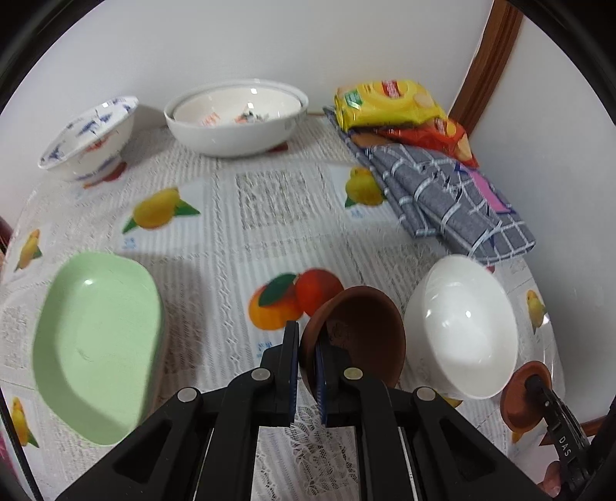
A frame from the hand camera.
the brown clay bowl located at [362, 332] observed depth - 0.13m
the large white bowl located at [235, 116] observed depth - 0.31m
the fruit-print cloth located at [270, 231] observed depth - 0.23m
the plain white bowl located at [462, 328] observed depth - 0.20m
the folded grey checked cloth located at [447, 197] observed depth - 0.21m
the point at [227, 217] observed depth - 0.23m
